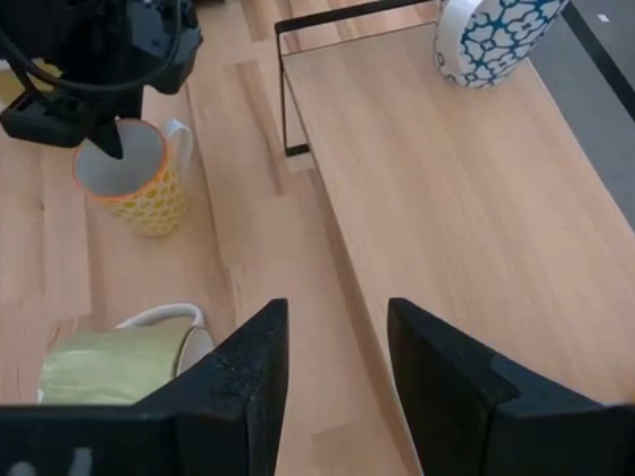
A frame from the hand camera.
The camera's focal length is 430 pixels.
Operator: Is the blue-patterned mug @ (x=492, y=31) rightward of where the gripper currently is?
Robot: yep
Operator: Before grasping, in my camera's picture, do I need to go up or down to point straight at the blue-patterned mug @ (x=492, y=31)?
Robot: up
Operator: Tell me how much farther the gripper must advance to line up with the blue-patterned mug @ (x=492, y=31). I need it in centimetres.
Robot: approx. 21.7 cm
